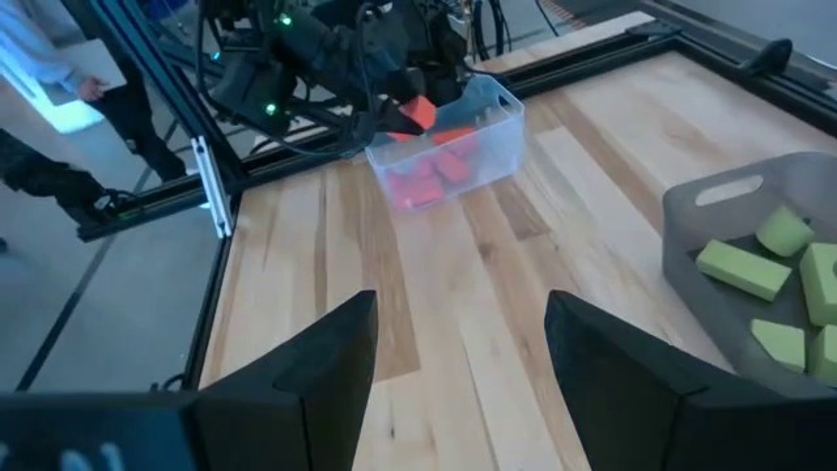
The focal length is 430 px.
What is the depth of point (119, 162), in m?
2.960
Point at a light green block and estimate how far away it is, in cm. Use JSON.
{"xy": [756, 275], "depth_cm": 34.6}
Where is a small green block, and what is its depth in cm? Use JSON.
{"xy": [780, 338], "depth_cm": 29.3}
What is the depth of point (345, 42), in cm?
44.0
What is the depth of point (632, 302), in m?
0.378
